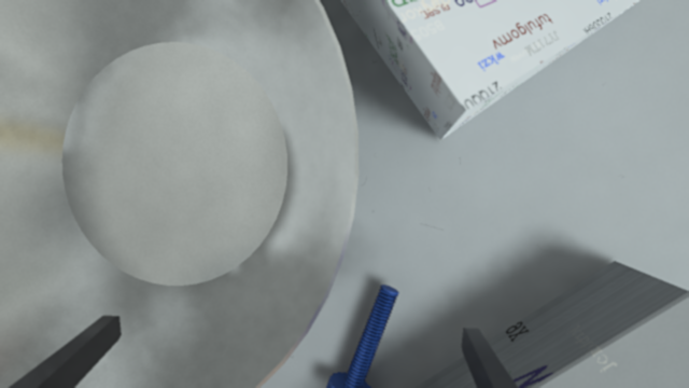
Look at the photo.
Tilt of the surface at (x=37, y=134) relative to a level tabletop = 55 degrees
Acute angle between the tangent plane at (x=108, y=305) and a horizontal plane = 55 degrees
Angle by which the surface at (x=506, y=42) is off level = 41 degrees
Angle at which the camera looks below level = 81 degrees
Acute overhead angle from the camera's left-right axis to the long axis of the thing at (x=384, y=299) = 70 degrees
